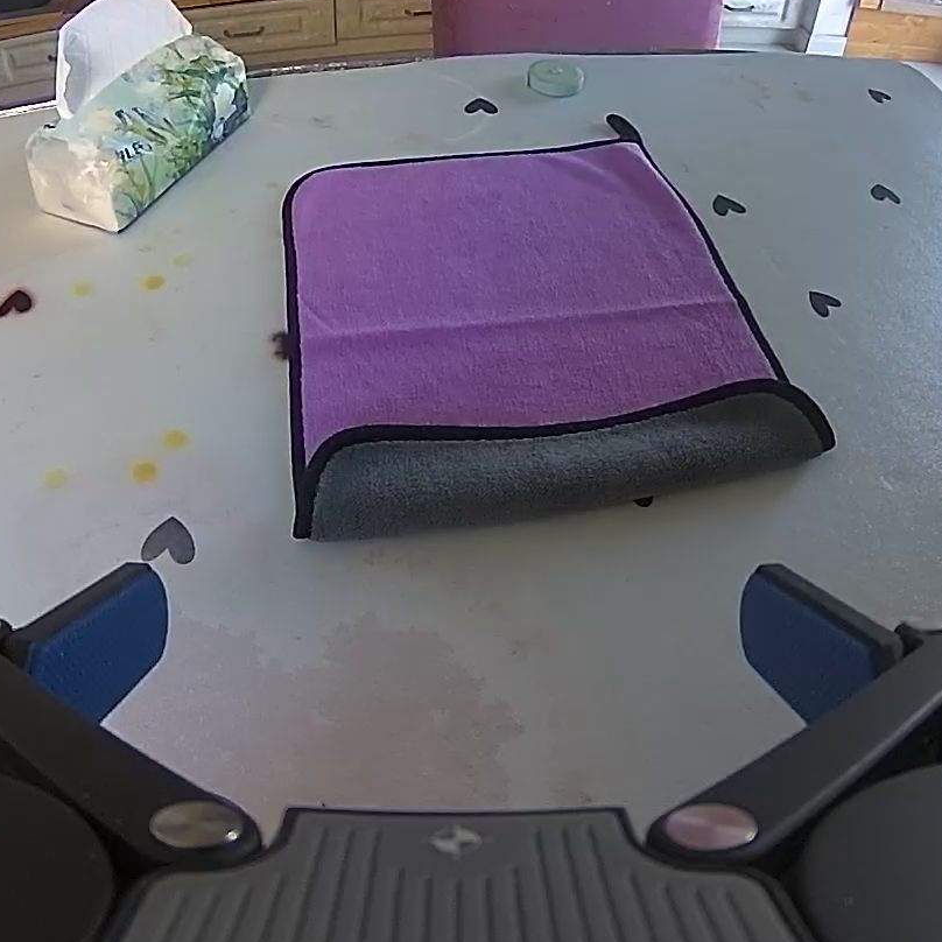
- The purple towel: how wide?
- 0.291 m
